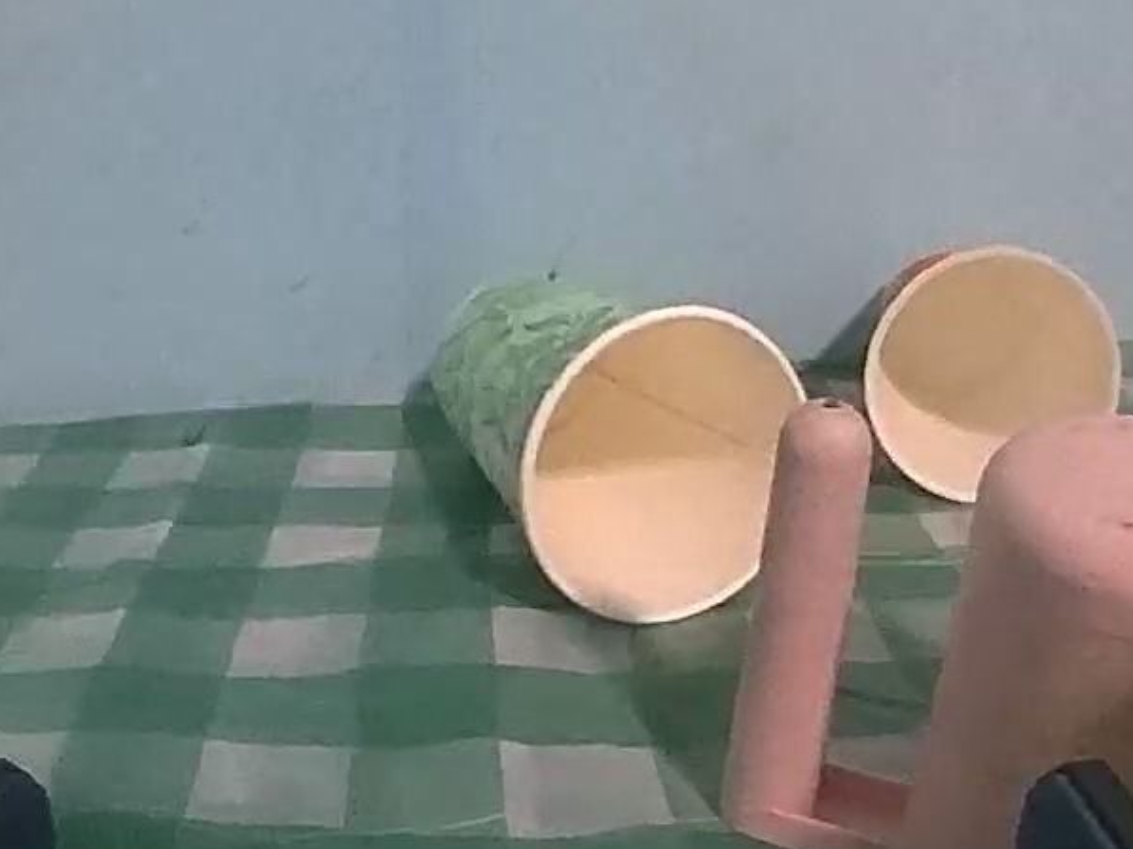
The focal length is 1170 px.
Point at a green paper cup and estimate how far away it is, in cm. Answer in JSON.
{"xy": [626, 434], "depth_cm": 36.8}
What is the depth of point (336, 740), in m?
0.261
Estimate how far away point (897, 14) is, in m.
0.425
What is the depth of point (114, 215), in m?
0.420
